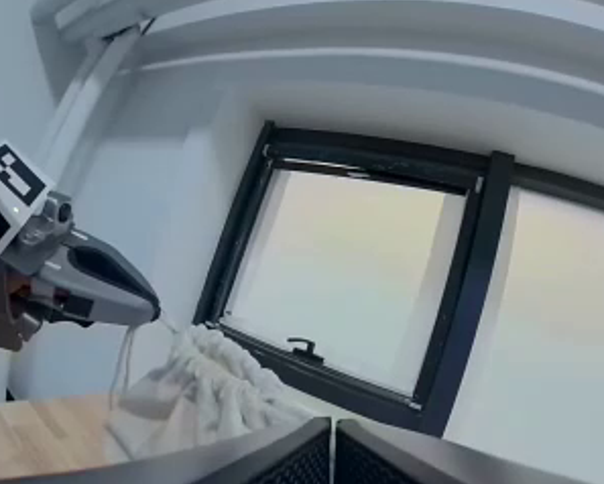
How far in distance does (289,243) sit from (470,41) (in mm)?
891

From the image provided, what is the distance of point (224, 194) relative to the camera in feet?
3.829

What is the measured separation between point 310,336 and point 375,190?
0.567m

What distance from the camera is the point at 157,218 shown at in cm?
101.3

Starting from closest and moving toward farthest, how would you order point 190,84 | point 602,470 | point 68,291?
point 68,291, point 602,470, point 190,84

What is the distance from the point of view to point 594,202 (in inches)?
28.69

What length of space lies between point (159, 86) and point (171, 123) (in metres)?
0.282

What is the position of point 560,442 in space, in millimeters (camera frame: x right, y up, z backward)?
(764, -589, -615)

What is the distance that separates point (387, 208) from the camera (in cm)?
104.0

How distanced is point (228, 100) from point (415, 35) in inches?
25.70

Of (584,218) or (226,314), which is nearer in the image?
(584,218)

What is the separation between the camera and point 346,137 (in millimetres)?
1118

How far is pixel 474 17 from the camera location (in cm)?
67.2

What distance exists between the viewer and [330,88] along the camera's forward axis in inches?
35.55

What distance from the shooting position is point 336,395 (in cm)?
90.9

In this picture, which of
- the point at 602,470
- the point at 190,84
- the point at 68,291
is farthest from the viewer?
the point at 190,84

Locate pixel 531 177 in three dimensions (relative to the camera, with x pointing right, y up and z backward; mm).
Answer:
(716, 222, -818)

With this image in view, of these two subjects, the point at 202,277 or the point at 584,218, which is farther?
the point at 202,277

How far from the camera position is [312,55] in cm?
94.1

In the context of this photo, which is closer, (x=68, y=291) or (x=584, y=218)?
(x=68, y=291)

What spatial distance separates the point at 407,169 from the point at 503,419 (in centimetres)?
85.4

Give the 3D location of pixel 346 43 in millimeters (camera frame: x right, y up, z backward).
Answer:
(128, 637, -907)

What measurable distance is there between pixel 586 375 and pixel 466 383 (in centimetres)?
38.6
